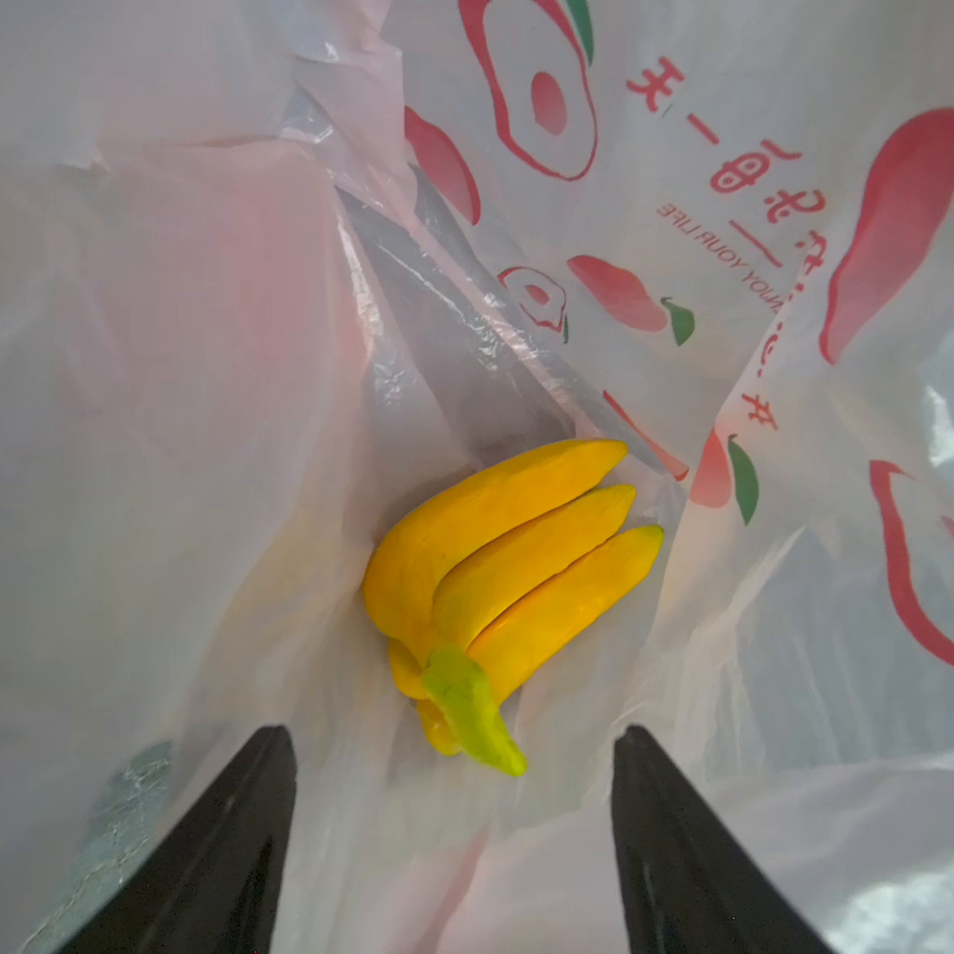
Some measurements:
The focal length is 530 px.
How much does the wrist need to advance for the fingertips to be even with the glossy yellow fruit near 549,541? Around 15.7 cm
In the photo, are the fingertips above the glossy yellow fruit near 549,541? No
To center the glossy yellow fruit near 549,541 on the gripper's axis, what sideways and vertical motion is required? 5.4 cm right, then 6.4 cm down
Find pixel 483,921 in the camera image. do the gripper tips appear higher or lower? Higher
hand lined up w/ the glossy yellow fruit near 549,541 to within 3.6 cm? No
